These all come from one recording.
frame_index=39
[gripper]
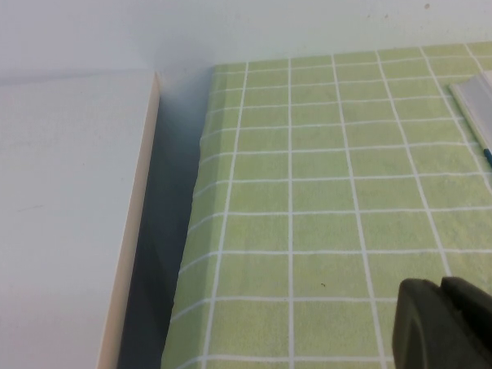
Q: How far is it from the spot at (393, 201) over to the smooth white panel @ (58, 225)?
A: 10.2 inches
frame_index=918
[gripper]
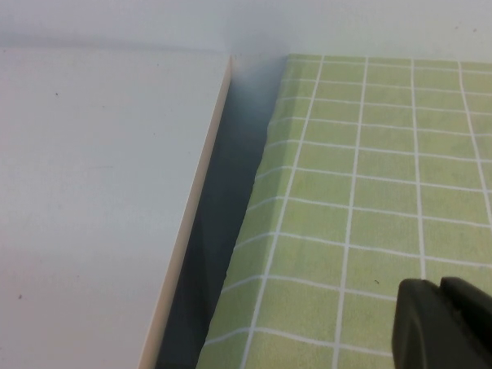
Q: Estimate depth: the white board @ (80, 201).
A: 15.6 inches
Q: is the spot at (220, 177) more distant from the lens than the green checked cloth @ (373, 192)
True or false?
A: true
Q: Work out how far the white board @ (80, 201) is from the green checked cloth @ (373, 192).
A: 9.1 inches
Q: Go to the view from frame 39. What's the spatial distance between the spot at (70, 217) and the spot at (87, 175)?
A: 2.2 inches
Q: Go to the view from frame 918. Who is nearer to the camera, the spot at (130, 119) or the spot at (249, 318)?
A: the spot at (249, 318)
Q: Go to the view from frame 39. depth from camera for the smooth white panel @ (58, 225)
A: 15.6 inches
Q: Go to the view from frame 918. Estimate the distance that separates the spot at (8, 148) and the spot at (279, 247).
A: 11.2 inches
